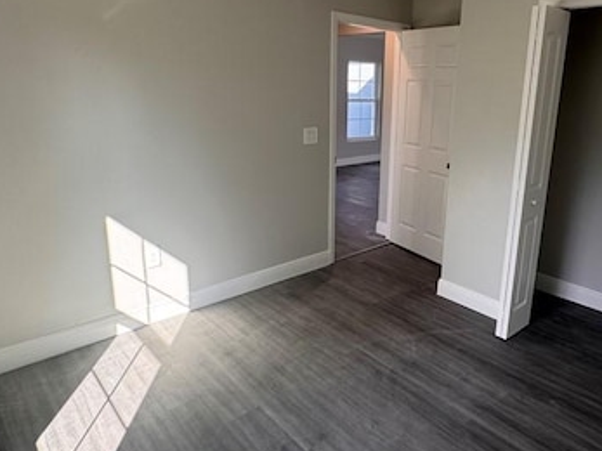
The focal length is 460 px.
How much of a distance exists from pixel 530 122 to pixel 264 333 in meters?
2.25

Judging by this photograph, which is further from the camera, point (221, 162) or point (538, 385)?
point (221, 162)

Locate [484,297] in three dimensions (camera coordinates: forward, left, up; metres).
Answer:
(3.38, -1.43, -0.55)

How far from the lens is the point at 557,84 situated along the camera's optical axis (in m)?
2.68

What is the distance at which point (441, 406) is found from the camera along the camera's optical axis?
97.8 inches

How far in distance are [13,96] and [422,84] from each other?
3102mm

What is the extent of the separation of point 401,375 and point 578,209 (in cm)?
204

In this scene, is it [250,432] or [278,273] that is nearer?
[250,432]

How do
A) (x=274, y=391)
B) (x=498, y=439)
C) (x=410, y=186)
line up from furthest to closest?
(x=410, y=186)
(x=274, y=391)
(x=498, y=439)

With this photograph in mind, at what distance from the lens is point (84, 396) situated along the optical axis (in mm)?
2764

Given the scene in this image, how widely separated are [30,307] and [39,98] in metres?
1.22

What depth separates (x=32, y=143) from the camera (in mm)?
2734

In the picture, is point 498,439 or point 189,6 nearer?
point 498,439

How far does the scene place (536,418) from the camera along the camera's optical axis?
234cm

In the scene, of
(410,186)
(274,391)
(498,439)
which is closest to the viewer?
(498,439)

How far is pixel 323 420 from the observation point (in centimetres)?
245

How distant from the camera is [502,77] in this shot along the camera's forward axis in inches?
115

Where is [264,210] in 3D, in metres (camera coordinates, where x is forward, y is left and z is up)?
(3.82, 0.26, 0.13)

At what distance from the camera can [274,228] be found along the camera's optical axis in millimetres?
3927

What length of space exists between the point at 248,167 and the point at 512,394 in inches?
94.9

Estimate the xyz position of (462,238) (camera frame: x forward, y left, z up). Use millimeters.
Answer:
(3457, -1290, -97)

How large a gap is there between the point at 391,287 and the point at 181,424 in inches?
79.9

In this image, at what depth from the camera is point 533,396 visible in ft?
8.24
